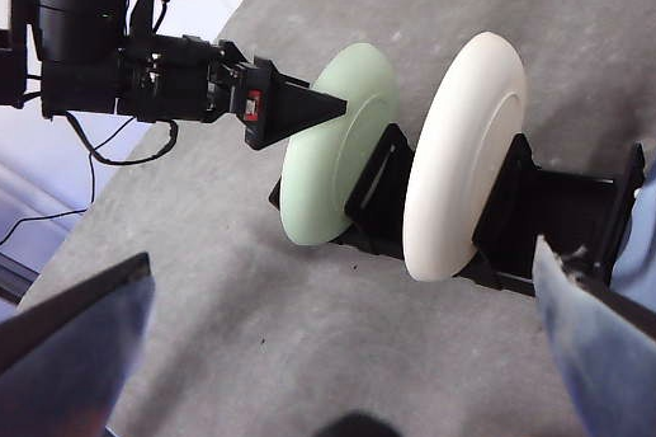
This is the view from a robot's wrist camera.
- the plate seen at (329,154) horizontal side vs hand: Left.
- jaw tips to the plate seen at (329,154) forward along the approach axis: 32.2cm.
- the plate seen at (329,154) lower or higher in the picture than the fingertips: Higher.
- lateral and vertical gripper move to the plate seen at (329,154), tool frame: Left: 1.5cm / down: 9.4cm.
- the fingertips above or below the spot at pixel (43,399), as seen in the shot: Above.
